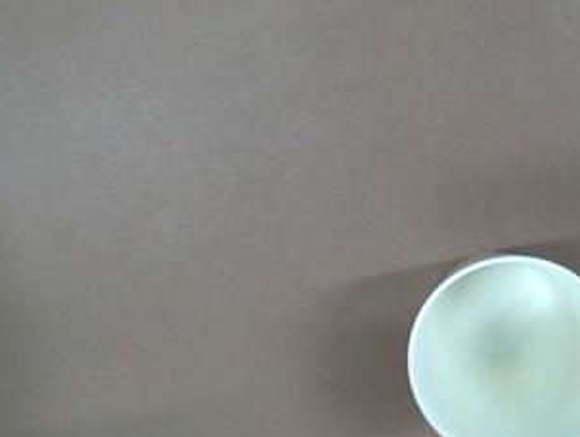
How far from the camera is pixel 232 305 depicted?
36.2 centimetres

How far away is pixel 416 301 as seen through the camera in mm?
348

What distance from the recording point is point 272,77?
0.35 metres

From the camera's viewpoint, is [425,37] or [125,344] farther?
[125,344]

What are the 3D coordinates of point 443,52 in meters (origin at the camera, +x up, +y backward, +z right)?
(0.076, -0.336, 0.071)

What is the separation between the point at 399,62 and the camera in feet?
1.11

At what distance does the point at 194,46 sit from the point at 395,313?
0.512ft

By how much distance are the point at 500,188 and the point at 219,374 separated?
16.1cm

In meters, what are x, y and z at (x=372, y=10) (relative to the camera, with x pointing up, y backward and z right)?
(0.095, -0.339, 0.038)

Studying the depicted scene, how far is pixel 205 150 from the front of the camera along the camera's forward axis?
0.36 metres

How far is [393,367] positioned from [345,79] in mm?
138

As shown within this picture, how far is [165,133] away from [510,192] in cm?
16.4

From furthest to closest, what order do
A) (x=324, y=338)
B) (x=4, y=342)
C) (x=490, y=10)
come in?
(x=4, y=342) > (x=324, y=338) > (x=490, y=10)

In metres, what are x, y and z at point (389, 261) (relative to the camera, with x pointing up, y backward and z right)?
(-0.020, -0.348, 0.047)

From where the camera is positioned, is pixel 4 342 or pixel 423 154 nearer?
pixel 423 154

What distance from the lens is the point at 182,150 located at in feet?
1.18

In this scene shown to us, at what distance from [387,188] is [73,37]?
0.536 feet

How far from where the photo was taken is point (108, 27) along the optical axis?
35.9cm

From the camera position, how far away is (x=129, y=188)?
36.4 centimetres

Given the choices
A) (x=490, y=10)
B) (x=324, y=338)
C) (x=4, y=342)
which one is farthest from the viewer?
(x=4, y=342)

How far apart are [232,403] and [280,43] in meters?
0.17

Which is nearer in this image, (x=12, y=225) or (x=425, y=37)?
(x=425, y=37)

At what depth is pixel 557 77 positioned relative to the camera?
0.33 metres
